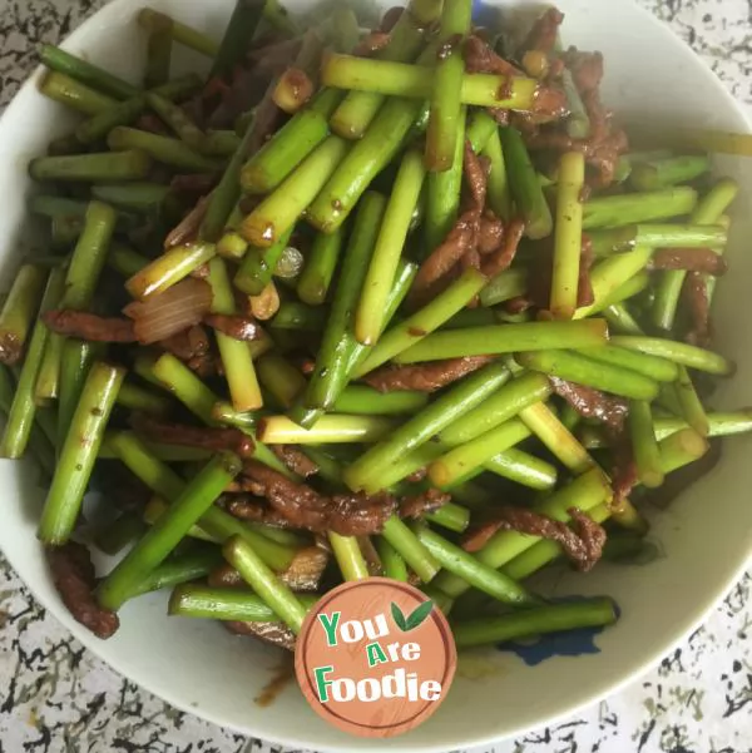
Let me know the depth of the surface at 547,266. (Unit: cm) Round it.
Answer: I'd estimate 33 cm.
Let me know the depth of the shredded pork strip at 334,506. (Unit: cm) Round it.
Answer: I'd estimate 33 cm.
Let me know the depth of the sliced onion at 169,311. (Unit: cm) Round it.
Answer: I'd estimate 32 cm.
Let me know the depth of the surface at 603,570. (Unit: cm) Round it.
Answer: I'd estimate 36 cm.
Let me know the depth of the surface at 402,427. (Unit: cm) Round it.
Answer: I'd estimate 33 cm.
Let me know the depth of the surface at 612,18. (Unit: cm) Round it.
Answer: I'd estimate 36 cm.
